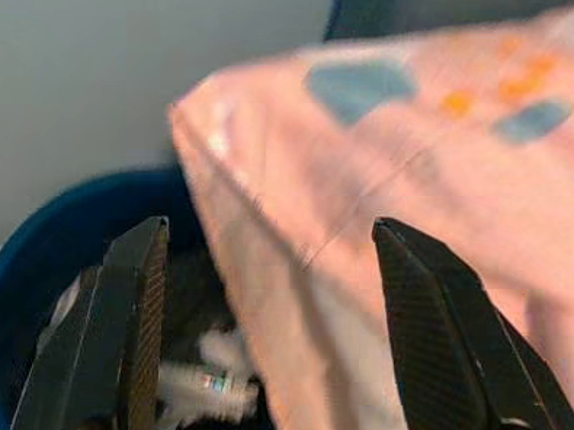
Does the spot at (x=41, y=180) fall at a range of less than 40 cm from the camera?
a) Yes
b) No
b

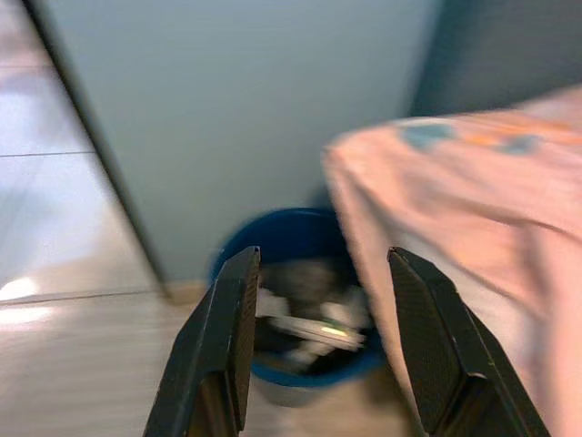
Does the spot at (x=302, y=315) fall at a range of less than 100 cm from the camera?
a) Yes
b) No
a

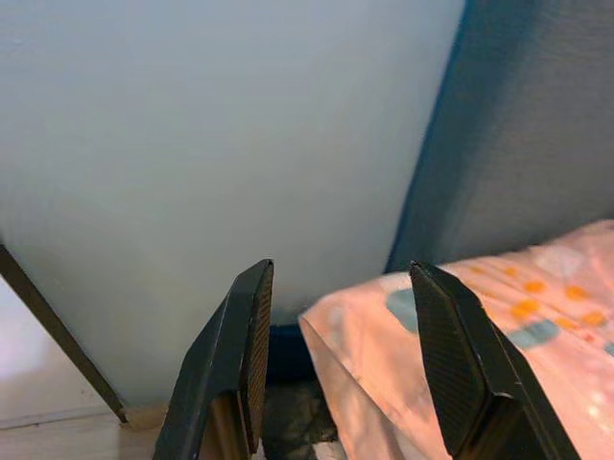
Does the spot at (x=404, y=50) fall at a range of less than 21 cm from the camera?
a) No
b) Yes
a

